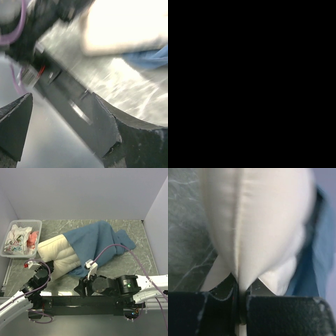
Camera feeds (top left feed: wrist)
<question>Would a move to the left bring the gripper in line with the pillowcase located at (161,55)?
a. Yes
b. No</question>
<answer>b. No</answer>
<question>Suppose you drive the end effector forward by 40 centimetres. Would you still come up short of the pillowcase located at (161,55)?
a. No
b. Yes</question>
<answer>a. No</answer>
